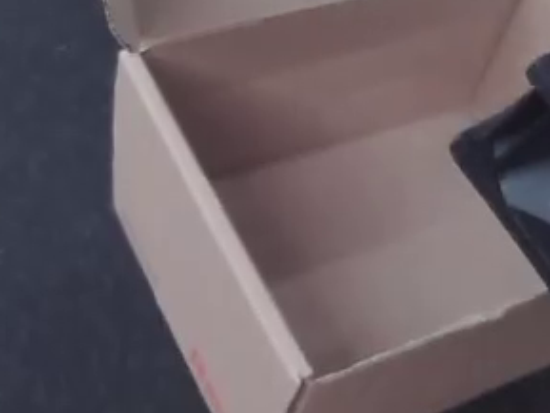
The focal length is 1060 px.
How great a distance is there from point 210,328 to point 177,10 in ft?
0.34

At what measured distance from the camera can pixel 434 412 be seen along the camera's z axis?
372 millimetres

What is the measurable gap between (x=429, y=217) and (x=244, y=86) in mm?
99

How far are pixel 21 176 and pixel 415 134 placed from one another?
0.17 m

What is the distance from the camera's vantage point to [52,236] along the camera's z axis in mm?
390

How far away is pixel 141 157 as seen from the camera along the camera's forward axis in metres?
0.34

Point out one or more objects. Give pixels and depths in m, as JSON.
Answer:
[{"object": "box", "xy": [322, 259], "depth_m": 0.403}]

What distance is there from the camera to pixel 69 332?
36.9cm

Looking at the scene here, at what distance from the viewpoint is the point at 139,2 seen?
1.070 feet

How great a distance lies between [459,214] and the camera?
0.43 meters

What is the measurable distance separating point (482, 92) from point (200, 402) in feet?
0.61

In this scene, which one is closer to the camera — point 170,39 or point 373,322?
point 170,39

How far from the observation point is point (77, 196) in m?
0.40

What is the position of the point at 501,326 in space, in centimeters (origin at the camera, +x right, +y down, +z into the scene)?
(6.9, 3.6, 30.9)

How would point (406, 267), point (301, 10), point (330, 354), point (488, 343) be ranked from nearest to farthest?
1. point (488, 343)
2. point (301, 10)
3. point (330, 354)
4. point (406, 267)

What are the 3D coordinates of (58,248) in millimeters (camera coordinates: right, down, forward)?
(-81, 15, 388)

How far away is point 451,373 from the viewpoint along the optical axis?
13.08 inches
